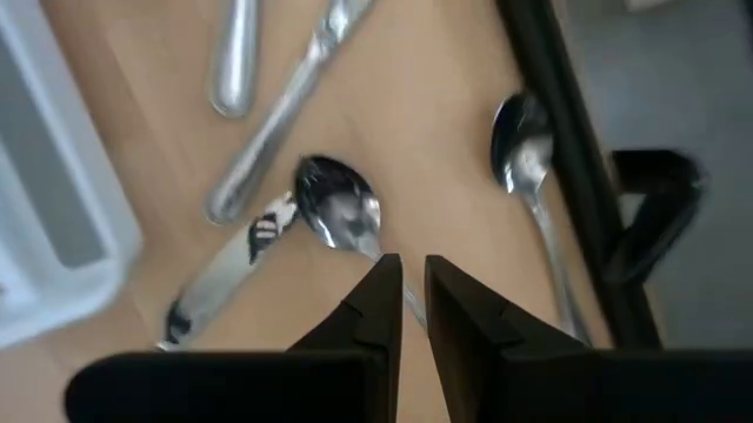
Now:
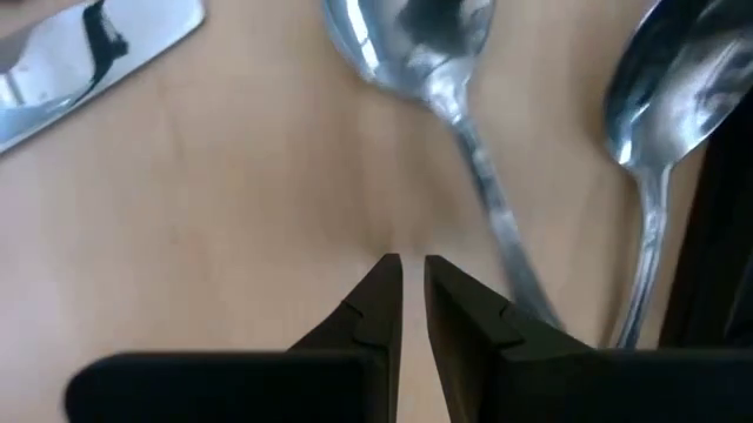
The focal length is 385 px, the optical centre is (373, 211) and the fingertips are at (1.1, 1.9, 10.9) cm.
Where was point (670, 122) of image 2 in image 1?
[525, 167]
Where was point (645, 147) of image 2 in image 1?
[519, 182]
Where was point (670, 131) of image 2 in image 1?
[527, 171]
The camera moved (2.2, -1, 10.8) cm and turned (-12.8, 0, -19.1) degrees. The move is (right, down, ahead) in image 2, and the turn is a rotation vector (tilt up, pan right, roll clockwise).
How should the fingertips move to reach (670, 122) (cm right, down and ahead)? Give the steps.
Match in image 1: (525, 167)
Lens distortion: small
Without the rotation = (525, 167) rotated by (12.8, 0, 19.1) degrees = (551, 133)
Disparity in x = 551 − 670 = -119 px
Pixels from centre = 551 − 373 = 178 px
Depth = (focal length × move right − pixels from centre × move ahead) ÷ disparity = (385 × 2.2 − 178 × 10.8) ÷ (-119) = (847 − 1922.4) ÷ (-119) = -1075.4 ÷ (-119) = 9.0 cm
Right of the camera = (x − centre x) × depth ÷ focal length = (670 − 373) × 9.0 ÷ 385 = 6.9 cm
Down from the camera = (y − centre y) × depth ÷ focal length = (122 − 211) × 9.0 ÷ 385 = -2.1 cm
Offset = (right, down, depth) − fingertips = (6.9, -2.1, 9.0) − (1.1, 1.9, 10.9) = (5.8, -4.0, -1.9) cm
Between the fingers? no
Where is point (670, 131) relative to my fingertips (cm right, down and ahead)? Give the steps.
Match in image 1: (527, 171)
Lens distortion: small
Without the rotation = (527, 171) rotated by (12.8, 0, 19.1) degrees = (551, 138)
Disparity in x = 551 − 670 = -119 px
Pixels from centre = 551 − 373 = 178 px
Depth = (focal length × move right − pixels from centre × move ahead) ÷ disparity = (385 × 2.2 − 178 × 10.8) ÷ (-119) = (847 − 1922.4) ÷ (-119) = -1075.4 ÷ (-119) = 9.0 cm
Right of the camera = (x − centre x) × depth ÷ focal length = (670 − 373) × 9.0 ÷ 385 = 6.9 cm
Down from the camera = (y − centre y) × depth ÷ focal length = (131 − 211) × 9.0 ÷ 385 = -1.9 cm
Offset = (right, down, depth) − fingertips = (6.9, -1.9, 9.0) − (1.1, 1.9, 10.9) = (5.8, -3.8, -1.9) cm
Between the fingers? no
